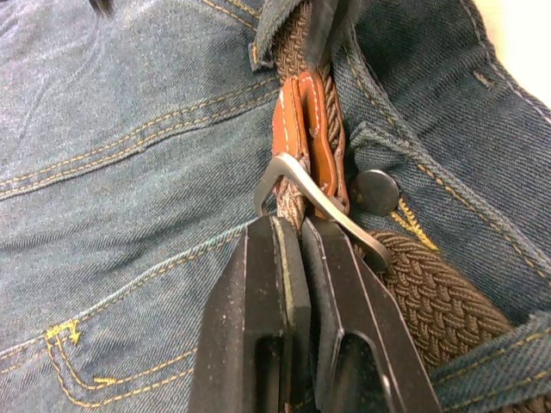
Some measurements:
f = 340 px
Input: How much more distant from the viewpoint is point [126, 292] than point [329, 165], in centimetres?
Output: 3.5
Input: distance camera point [85, 138]
Give it in centimetres.
Output: 16.5
Input: How far back from the lens is point [420, 247], in centimetres?
Output: 9.0
Input: How far would I have to move to get from point [85, 138] to point [476, 20] in a straight line, in centimetres?
Output: 16.9
Input: How much distance separates the camera from point [476, 20], in centimetres?
Output: 10.5
Input: Does the gap between the lens and point [170, 348] exceed 6 centimeters? Answer yes or no.
Output: Yes
Input: Judging from the image, how far is point [126, 292] from point [170, 348], in centimetres?
Output: 2.8
